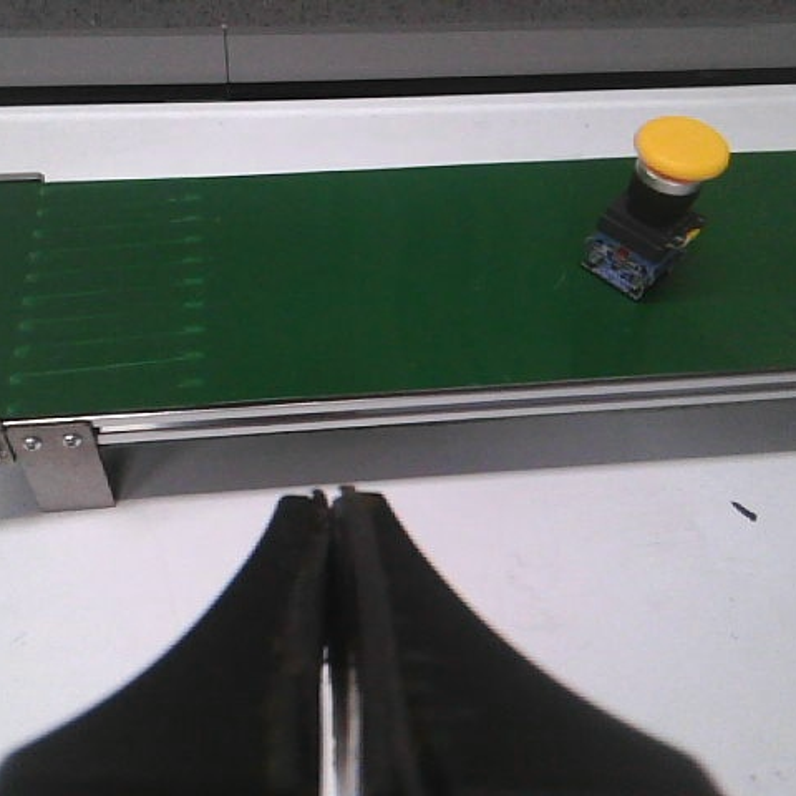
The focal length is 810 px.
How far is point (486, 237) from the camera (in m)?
0.41
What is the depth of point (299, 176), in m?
0.43
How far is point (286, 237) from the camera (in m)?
0.40
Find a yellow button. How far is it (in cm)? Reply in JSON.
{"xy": [680, 148], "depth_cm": 33.7}
